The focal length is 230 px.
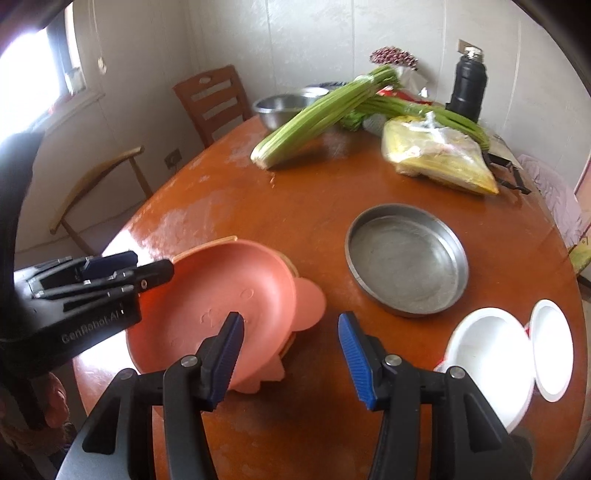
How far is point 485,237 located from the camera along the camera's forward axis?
23.8cm

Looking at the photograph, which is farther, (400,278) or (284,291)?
(400,278)

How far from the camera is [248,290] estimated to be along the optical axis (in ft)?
0.676

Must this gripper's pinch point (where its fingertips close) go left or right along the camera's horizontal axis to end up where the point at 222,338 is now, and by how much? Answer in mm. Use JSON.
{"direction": "left", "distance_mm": 32}

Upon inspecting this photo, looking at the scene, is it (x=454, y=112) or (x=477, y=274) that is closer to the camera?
(x=477, y=274)

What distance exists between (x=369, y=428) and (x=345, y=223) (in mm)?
219

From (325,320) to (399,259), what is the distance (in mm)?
106

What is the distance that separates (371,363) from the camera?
7.4 cm

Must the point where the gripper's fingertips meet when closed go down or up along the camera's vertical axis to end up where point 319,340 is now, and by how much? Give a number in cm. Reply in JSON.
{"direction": "down", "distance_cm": 3.5}

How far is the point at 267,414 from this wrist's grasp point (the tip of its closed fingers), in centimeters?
9.3

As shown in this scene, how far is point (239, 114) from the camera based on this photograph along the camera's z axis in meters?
1.028

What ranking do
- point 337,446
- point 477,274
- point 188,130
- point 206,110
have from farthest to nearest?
1. point 188,130
2. point 206,110
3. point 477,274
4. point 337,446

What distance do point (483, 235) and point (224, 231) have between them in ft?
1.188

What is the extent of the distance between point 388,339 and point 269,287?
0.117m

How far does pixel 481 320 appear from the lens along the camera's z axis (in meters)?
0.127

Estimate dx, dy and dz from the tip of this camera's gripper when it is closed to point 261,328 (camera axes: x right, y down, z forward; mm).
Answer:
(-27, 22, 52)

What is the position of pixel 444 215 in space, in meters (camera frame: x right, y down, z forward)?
(0.215, -0.060, 0.266)

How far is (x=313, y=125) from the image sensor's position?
1.067 ft

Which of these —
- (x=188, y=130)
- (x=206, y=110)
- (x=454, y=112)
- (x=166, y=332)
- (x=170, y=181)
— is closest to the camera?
(x=166, y=332)

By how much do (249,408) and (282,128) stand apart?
0.373m

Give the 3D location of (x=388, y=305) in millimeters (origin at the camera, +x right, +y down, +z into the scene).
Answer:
(81, 41, 180)

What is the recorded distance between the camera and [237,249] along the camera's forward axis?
0.214 m

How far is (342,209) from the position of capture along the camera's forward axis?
0.916ft

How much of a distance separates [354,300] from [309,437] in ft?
0.428

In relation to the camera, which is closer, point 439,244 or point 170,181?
point 439,244

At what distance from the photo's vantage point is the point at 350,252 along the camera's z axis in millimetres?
221

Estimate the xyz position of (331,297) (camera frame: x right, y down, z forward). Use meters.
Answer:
(0.036, 0.037, 0.210)
